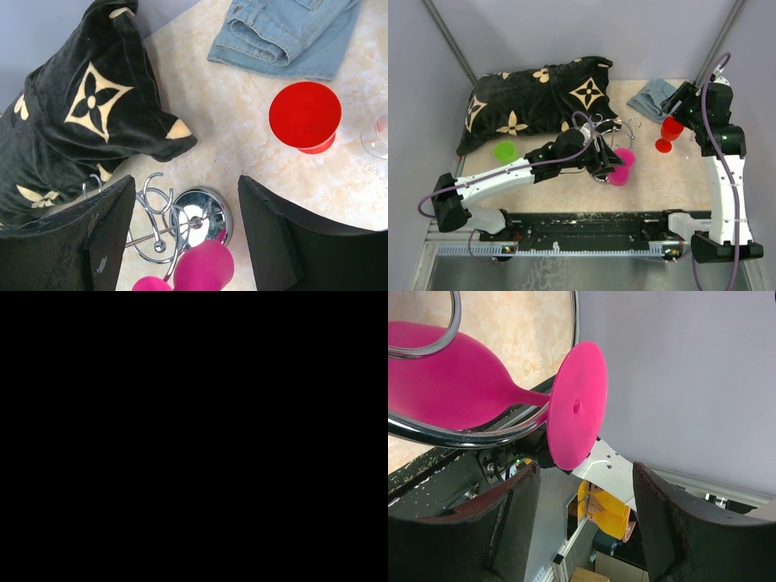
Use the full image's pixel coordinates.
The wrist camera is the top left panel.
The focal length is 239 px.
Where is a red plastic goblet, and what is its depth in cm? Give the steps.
Position in the image: (305, 115)
Endpoints: (271, 104), (338, 126)
Size in the image = sqrt((338 - 271)^2 + (126 - 104)^2) = 71 px
Real size: about 8.2 cm
Distance = focal length * real size / size in the image = 239 * 8.2 / 71 = 27.6 cm
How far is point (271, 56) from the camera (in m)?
0.463
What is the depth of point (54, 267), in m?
0.060
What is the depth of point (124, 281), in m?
0.602
